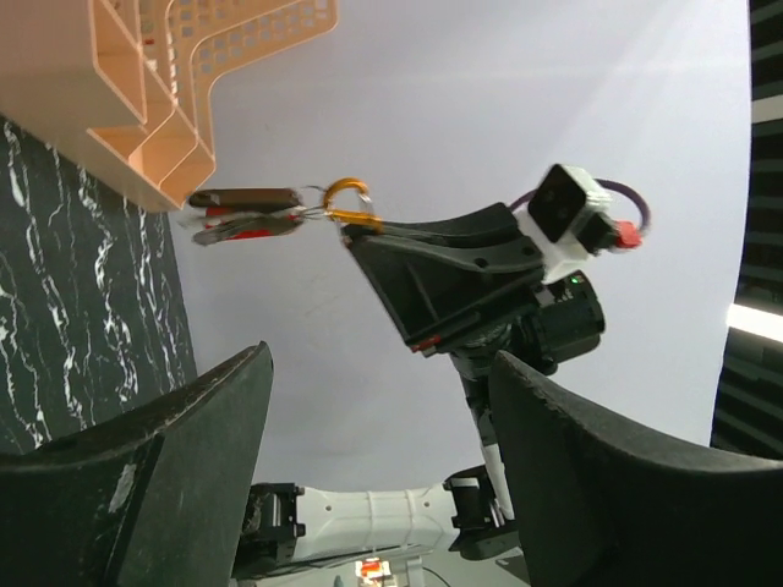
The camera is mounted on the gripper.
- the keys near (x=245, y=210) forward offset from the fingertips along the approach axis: 8.5 centimetres
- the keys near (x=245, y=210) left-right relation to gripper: left
